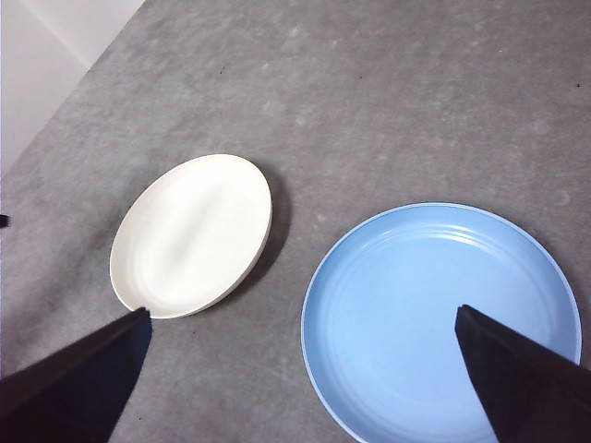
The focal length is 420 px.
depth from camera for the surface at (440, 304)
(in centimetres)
Around 33.6 centimetres.
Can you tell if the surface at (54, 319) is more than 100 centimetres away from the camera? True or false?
False.
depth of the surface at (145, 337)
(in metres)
Around 0.121 metres.
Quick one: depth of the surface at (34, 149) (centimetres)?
Around 70.6 centimetres.
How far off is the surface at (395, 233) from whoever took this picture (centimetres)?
Around 37.2 centimetres.
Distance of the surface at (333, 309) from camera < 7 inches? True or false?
False.
